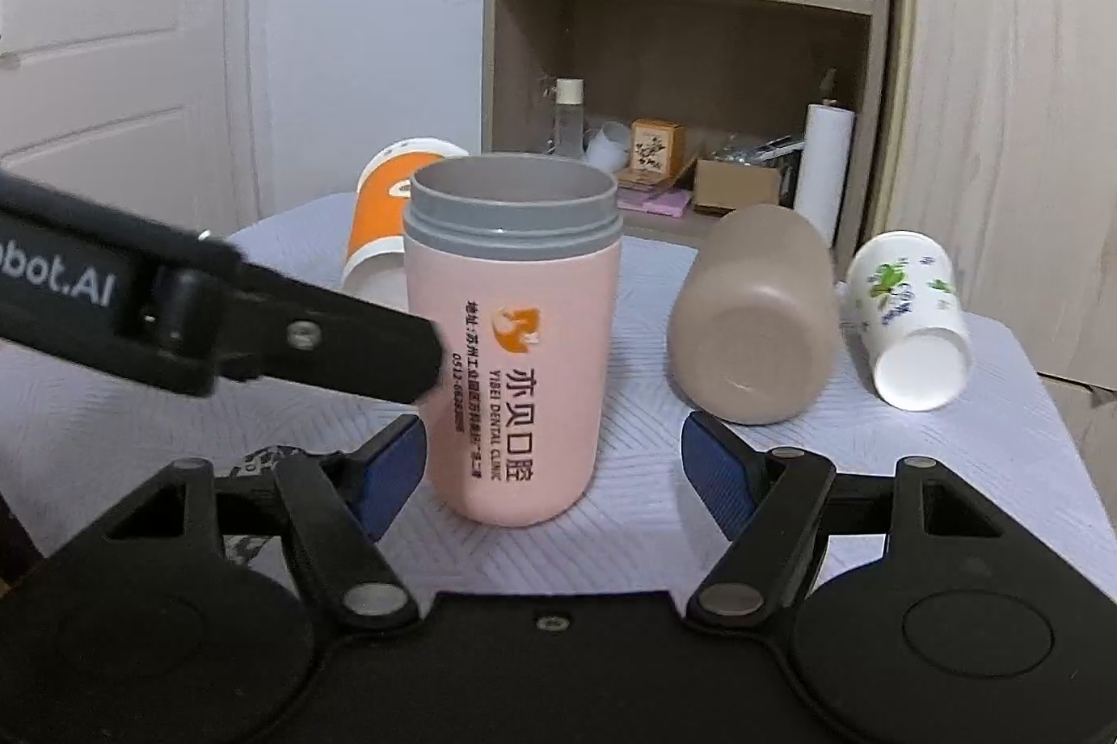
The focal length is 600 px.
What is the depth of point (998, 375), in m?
0.289
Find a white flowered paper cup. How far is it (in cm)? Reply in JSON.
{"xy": [902, 275], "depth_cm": 27.2}
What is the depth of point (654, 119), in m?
0.958
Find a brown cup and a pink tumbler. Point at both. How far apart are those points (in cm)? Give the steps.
Brown cup: pixel (753, 338), depth ≈ 23.0 cm
Pink tumbler: pixel (511, 239), depth ≈ 14.4 cm
Difference in the image plane ≈ 9.6 cm
Depth difference = 23.0 - 14.4 = 8.6 cm
Distance = √(difference in the image plane² + depth difference²) = √(9.6² + 8.6²) = 12.9 cm
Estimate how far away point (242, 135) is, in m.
1.355
